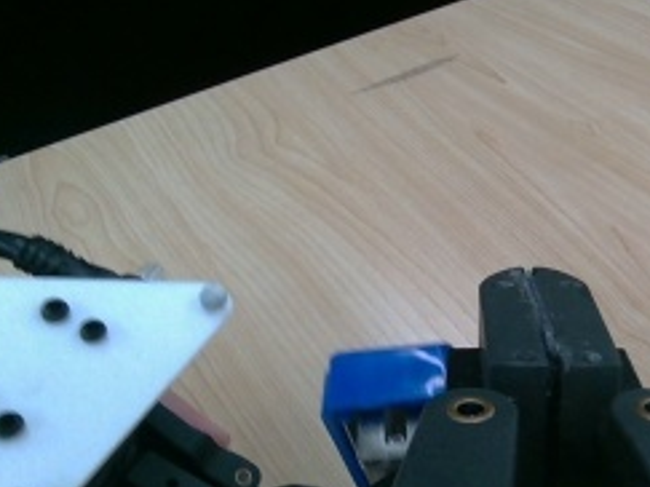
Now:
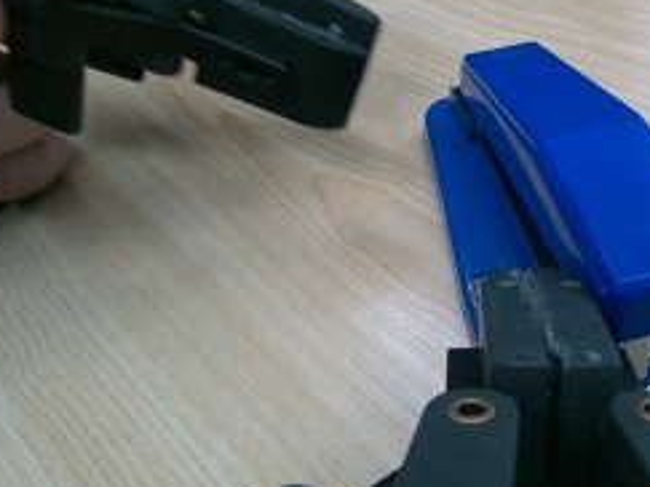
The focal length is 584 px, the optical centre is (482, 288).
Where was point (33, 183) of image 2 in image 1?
out of view
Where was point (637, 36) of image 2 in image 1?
hidden
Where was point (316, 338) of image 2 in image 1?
out of view
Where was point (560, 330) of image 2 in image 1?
on the gripper
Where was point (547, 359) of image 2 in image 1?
on the gripper
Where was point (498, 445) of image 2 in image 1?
on the gripper
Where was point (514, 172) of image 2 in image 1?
out of view
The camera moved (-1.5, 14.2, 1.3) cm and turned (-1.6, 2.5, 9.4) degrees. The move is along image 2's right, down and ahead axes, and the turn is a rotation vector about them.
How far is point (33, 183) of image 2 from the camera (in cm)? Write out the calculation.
Same point in image 1: out of view, so can't triangulate
Estimated depth ≈ 18.8 cm
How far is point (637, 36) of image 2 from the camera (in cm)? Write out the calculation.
Same point in image 1: hidden, so can't triangulate
Estimated depth ≈ 23.5 cm
